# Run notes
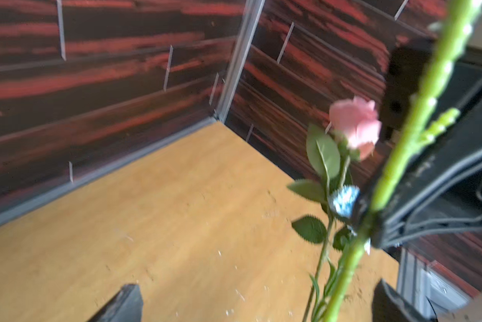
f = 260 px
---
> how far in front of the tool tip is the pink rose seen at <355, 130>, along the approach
Around 17.9 centimetres.
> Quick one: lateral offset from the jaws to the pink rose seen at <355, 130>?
10.7 centimetres right.
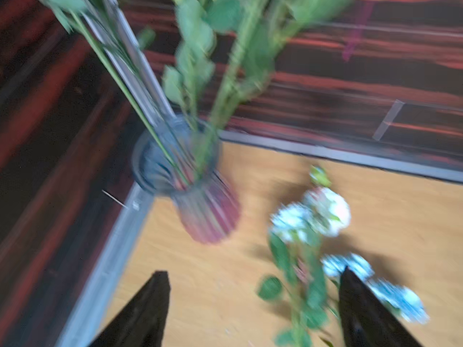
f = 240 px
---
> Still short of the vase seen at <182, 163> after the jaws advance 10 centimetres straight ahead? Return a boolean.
True
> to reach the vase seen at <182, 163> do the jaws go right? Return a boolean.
False
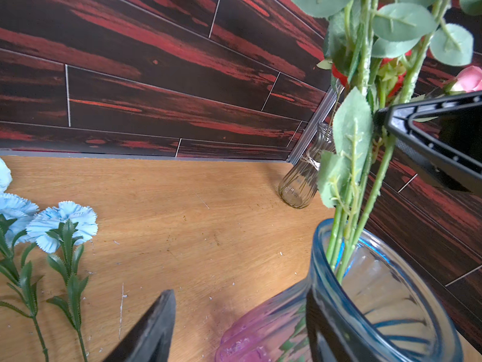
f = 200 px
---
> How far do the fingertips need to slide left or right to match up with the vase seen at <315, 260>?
5.2 centimetres right.
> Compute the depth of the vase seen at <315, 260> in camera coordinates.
Around 13.3 centimetres.
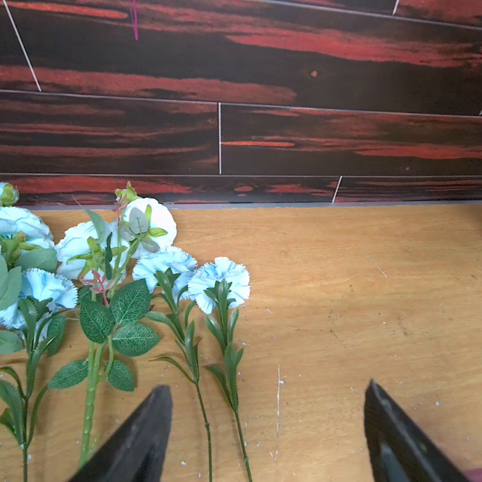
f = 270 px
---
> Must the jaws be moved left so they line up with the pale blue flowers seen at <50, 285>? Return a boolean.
True
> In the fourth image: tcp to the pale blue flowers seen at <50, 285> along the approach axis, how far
Around 15.4 centimetres.
